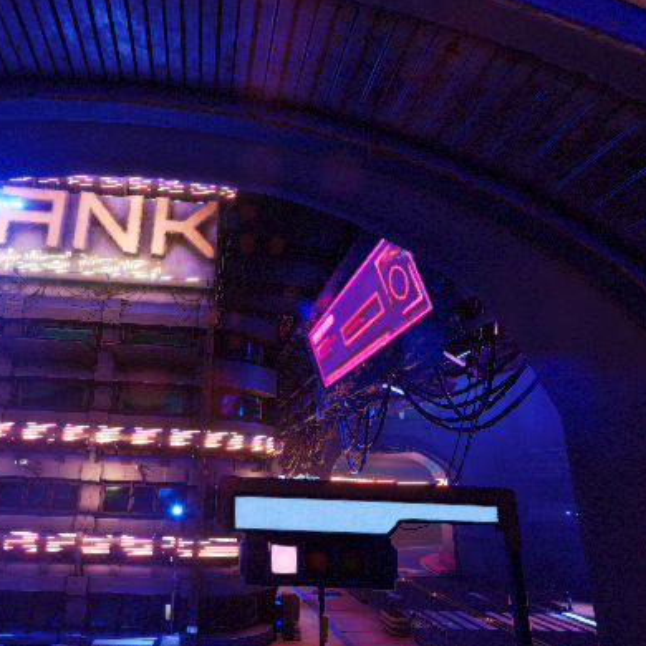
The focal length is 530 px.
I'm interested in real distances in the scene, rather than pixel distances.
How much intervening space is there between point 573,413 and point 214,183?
661 cm

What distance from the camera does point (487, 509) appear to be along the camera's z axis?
1028 centimetres

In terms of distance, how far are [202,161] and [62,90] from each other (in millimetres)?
2837

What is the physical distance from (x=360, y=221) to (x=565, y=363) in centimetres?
369

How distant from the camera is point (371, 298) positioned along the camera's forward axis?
58.6 feet

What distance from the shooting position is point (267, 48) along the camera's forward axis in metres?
5.21

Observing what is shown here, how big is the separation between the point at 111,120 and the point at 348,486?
282 inches

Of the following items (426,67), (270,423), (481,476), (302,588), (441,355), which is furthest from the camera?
(481,476)

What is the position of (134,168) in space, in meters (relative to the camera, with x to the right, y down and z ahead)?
(-3.11, -2.55, 8.17)

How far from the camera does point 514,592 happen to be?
10.0 meters

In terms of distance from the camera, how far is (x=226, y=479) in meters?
9.28

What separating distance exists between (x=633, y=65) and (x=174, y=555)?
79.4 feet

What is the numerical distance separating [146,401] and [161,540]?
662cm

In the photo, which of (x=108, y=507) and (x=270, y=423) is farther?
(x=270, y=423)

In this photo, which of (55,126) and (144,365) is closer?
(55,126)

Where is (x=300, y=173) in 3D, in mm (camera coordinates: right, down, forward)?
(-394, -2352, 8164)

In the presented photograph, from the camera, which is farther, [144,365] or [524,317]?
[144,365]

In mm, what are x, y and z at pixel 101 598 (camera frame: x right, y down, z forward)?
(-10142, 12456, 23625)

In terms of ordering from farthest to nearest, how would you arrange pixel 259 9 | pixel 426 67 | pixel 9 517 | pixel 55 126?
pixel 9 517 > pixel 55 126 > pixel 426 67 > pixel 259 9

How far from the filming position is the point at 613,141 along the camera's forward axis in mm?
5352

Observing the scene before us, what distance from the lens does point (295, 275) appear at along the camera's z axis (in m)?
22.9

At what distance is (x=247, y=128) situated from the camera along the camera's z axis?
6005 mm

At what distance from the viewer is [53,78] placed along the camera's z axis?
541cm
